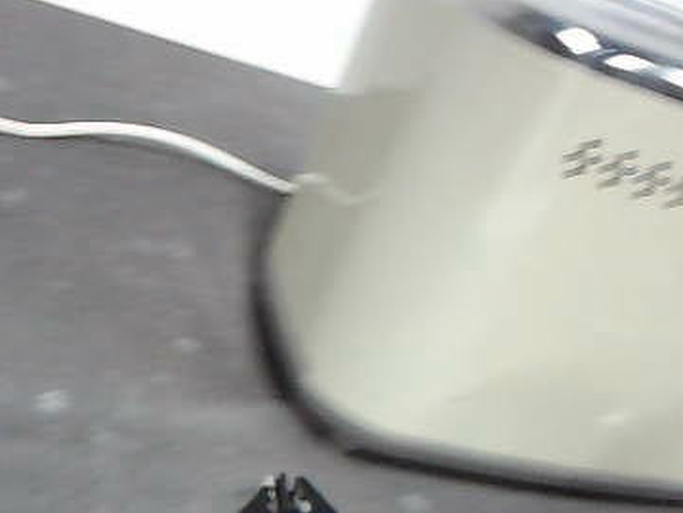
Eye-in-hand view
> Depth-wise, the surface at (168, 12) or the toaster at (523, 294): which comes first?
the toaster at (523, 294)
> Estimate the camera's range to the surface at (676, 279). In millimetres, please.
around 309 mm
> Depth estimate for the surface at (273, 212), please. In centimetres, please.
around 51.4 cm
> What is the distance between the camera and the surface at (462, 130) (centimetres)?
around 28.3 cm
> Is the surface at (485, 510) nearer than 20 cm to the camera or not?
no
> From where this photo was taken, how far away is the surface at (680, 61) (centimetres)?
around 27.1 cm
